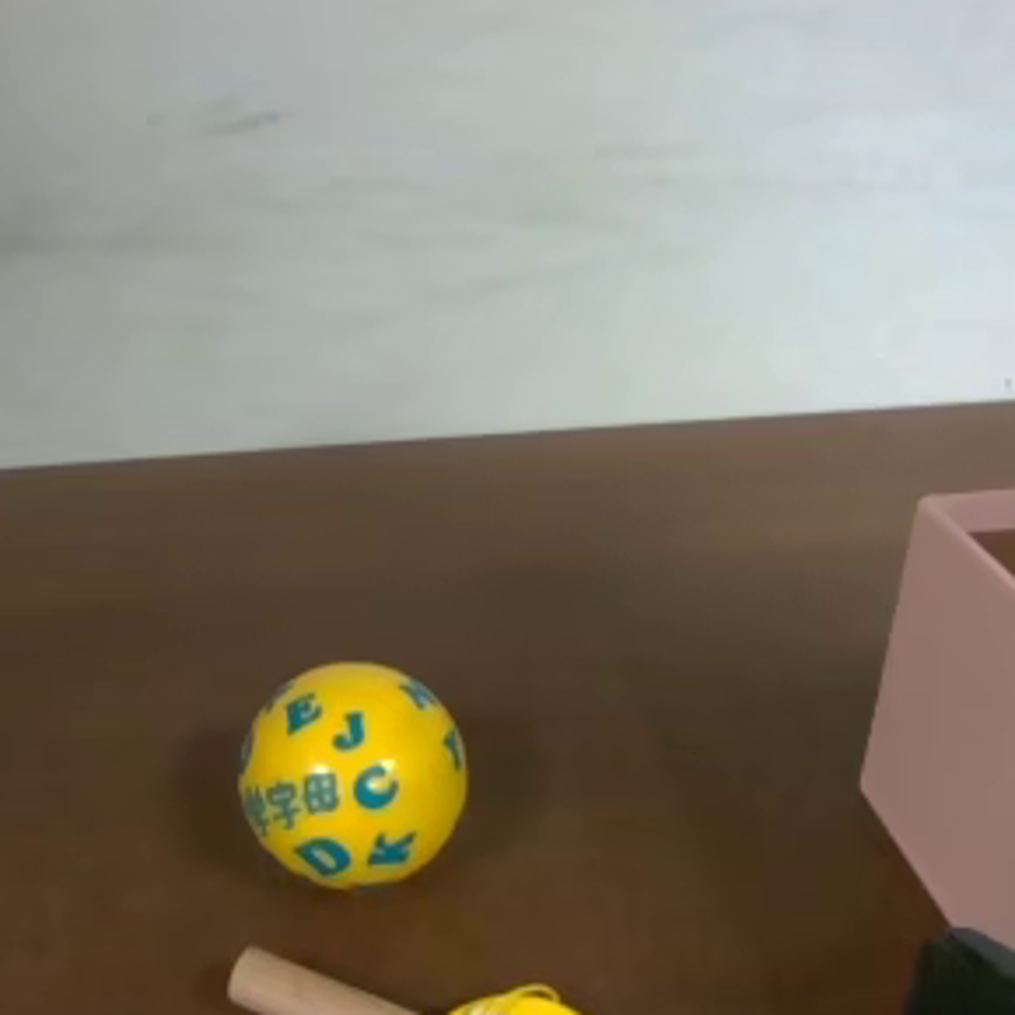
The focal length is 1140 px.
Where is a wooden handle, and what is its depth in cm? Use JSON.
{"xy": [281, 992], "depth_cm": 28.7}
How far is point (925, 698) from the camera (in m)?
0.32
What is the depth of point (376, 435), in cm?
62.1
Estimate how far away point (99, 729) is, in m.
0.41
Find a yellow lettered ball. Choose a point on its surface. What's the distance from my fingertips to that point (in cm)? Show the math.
Where the fingertips would meet: at (365, 996), depth ≈ 9.5 cm
Yellow lettered ball: at (351, 761), depth ≈ 32.0 cm
Ahead = object depth − fingertip depth = 32.0 − 9.5 = 22.5 cm
Right of the fingertips ≈ -0.6 cm
Down from the fingertips ≈ 1.3 cm
Total distance = √(ahead² + right² + down²) = √(22.5² + (-0.6)² + 1.3²) = 22.5 cm
